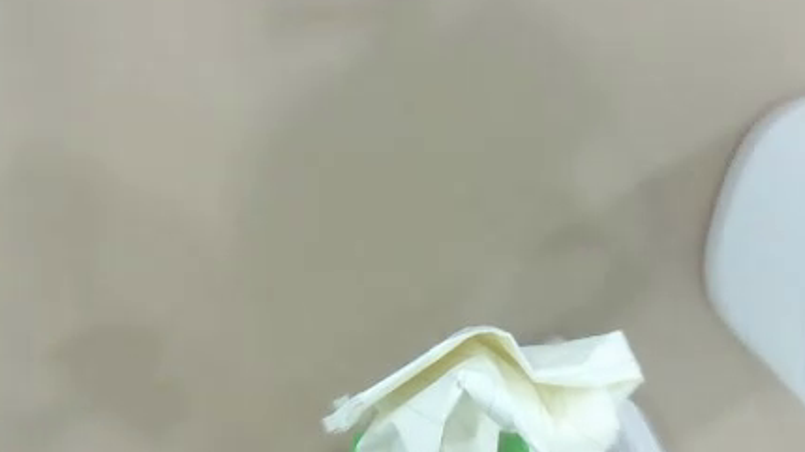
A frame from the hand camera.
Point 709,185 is 0.0 centimetres above the work surface.
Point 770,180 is 3.2 centimetres above the work surface.
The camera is 26.6 centimetres above the work surface.
